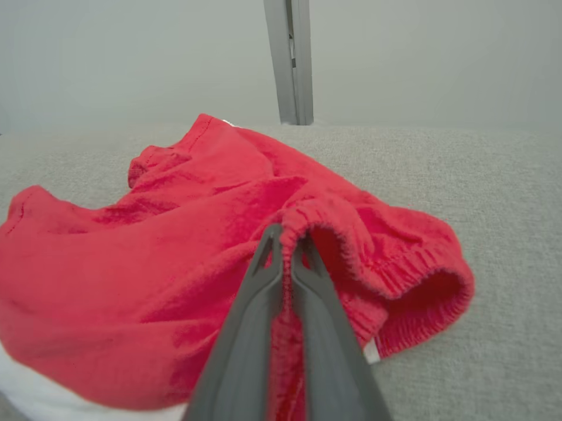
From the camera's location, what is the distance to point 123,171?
0.908ft

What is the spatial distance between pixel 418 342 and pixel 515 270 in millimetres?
77

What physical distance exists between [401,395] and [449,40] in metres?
0.55

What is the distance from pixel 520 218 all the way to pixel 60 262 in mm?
268

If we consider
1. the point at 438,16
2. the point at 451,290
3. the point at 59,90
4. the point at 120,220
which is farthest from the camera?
the point at 59,90

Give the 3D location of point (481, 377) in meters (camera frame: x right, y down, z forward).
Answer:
(0.083, 0.069, 0.118)

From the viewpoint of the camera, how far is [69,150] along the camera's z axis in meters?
0.34

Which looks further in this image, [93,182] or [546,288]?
[93,182]

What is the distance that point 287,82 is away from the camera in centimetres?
58.8

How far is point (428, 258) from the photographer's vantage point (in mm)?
108

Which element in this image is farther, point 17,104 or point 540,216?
point 17,104

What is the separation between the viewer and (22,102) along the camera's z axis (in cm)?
76.8

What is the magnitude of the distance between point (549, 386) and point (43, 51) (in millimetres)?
974

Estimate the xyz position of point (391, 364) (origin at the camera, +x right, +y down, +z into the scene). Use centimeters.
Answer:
(4.8, 6.7, 12.6)

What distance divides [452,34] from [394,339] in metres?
0.54

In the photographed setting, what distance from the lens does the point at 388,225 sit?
0.410ft

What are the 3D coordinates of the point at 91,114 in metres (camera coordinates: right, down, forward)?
(-0.500, -0.252, 0.744)

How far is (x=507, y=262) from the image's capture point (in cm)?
15.7

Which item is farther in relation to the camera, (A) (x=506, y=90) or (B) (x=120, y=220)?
(A) (x=506, y=90)

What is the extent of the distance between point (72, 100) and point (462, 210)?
895 millimetres

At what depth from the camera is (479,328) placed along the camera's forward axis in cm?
13.3

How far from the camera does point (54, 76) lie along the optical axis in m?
0.69

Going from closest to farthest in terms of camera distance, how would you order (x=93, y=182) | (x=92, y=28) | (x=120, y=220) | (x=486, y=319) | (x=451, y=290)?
(x=451, y=290), (x=486, y=319), (x=120, y=220), (x=93, y=182), (x=92, y=28)
